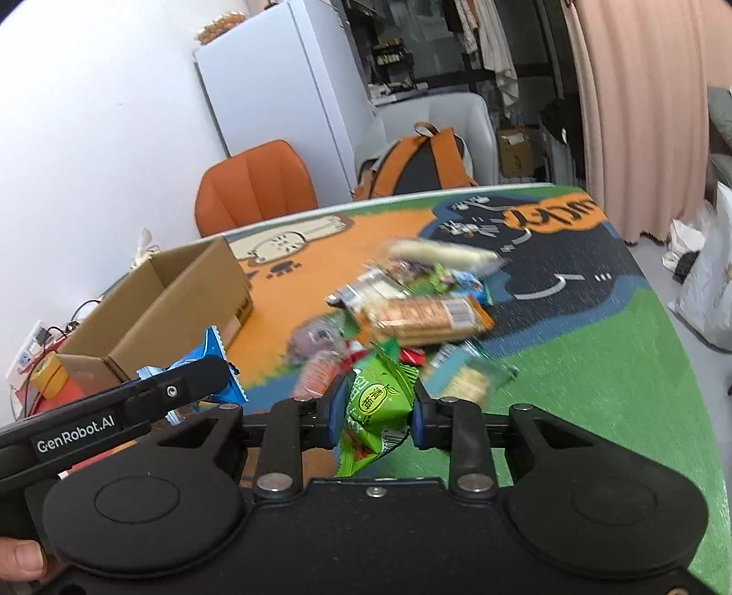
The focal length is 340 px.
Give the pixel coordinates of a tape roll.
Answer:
(48,375)

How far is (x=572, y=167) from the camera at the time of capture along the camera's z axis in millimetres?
1486

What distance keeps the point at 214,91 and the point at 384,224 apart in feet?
3.84

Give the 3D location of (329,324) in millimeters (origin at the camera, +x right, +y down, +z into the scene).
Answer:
(-42, 21, 307)

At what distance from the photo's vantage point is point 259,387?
29.2cm

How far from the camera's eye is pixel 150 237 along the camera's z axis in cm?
70.4

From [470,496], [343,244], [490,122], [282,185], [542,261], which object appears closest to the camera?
[470,496]

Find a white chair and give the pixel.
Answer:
[476, 131]

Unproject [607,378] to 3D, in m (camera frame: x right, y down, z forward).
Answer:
(0.164, 0.055, 0.198)

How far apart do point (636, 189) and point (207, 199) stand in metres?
1.95

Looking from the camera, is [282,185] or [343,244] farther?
[282,185]

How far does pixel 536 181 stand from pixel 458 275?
8.615ft

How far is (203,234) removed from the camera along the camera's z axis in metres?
1.18

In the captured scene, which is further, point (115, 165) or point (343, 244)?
point (115, 165)

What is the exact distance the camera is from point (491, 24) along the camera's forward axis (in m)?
1.72

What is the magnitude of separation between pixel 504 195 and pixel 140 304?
1.861 ft

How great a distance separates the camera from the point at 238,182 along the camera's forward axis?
119.7 cm

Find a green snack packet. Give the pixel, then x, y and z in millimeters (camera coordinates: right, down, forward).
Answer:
[378, 403], at (1, 38, 124)

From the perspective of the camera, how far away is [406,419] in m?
0.12

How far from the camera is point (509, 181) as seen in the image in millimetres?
2525
